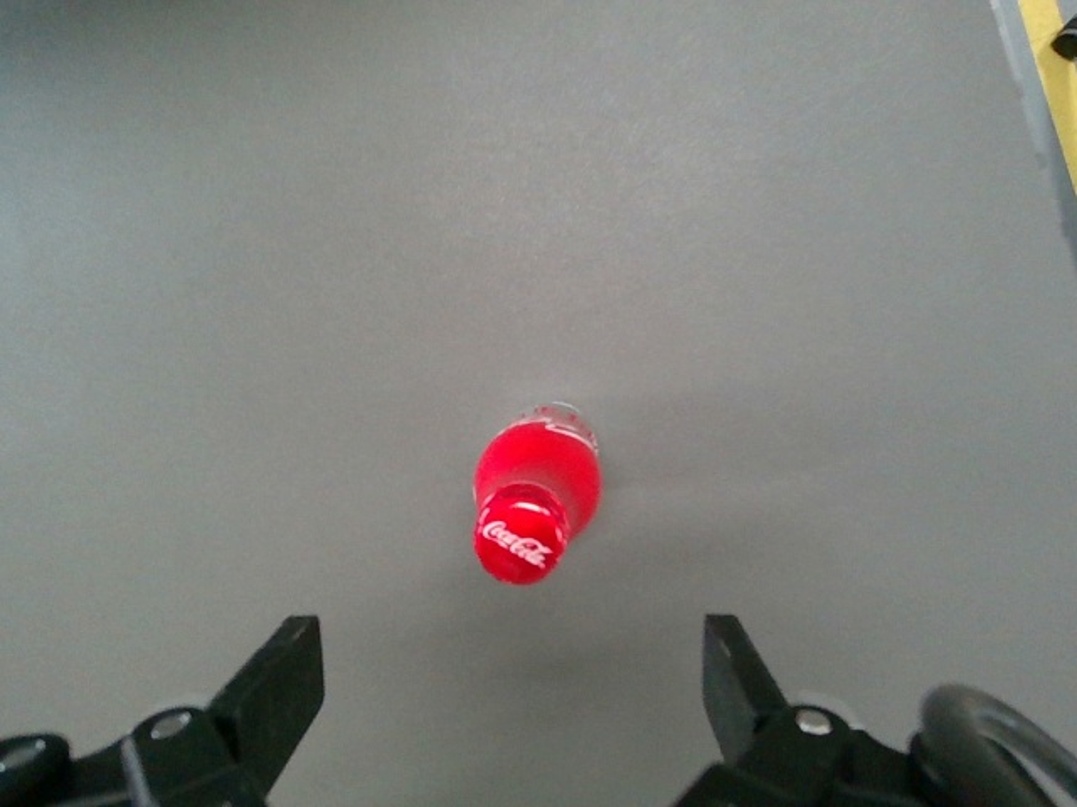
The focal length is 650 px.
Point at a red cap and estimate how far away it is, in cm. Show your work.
Position in the image: (522, 538)
Edge pixels: (520, 485), (520, 584)
Apparent size = 584 - 485 = 99 px
Physical size ≈ 2.8 cm
Distance from the camera = focal length × physical size / apparent size = 650 × 2.8 / 99 = 18.4 cm
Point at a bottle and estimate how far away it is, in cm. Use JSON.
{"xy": [535, 471], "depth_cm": 21.1}
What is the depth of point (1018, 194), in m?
0.343
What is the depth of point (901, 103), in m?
0.342
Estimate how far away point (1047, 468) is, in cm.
35.2
